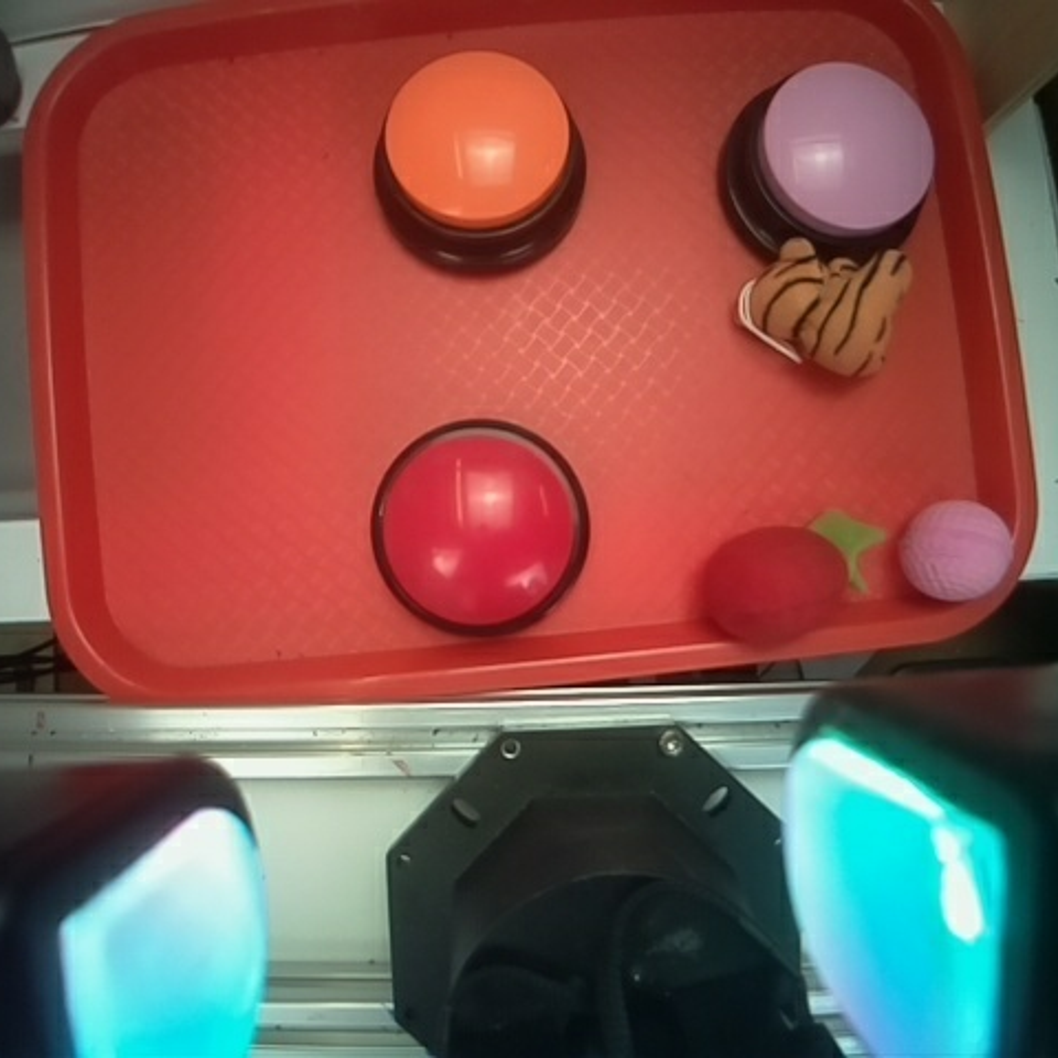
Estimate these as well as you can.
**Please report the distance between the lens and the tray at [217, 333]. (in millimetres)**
I'd say 310 mm.

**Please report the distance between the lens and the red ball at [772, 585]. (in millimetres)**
I'd say 272 mm.

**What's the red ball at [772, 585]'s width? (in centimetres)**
Best guess: 5.6 cm.

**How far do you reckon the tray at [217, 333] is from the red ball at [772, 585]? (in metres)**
Straight line: 0.253 m.

